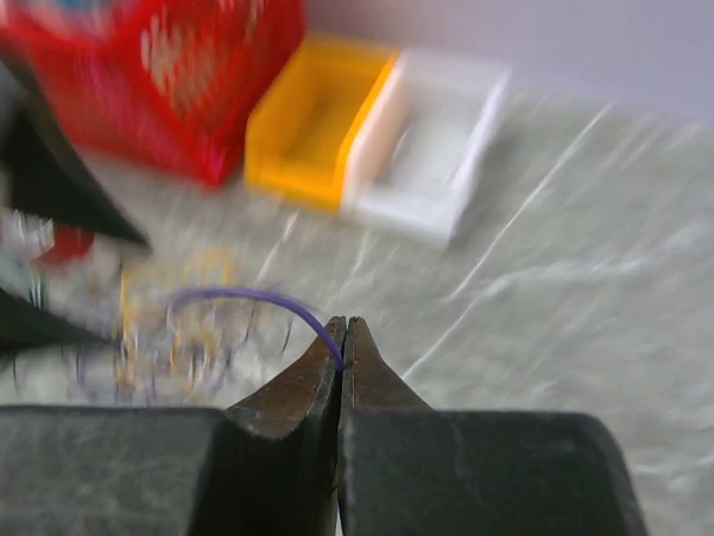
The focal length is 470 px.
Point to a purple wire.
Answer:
(263, 297)

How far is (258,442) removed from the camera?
0.042m

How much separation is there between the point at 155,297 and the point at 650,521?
20.08 inches

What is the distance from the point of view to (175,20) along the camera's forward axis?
1.286 feet

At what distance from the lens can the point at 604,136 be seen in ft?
1.802

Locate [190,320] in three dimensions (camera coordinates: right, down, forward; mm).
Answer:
(-178, 56, 500)

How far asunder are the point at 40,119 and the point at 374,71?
1.289 feet

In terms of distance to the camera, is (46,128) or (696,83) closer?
(46,128)

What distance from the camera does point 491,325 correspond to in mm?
454

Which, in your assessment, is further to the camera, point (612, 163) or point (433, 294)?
point (612, 163)

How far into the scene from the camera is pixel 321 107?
615mm

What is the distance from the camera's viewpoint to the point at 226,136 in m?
0.528

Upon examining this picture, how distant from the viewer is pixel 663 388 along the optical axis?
40.4cm

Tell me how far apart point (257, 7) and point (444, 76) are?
21.3cm

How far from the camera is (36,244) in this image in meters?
0.445

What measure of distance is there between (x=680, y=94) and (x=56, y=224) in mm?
595

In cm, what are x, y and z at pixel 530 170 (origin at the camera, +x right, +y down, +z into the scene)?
(20.1, -11.3, 53.9)

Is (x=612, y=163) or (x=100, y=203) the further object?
(x=612, y=163)
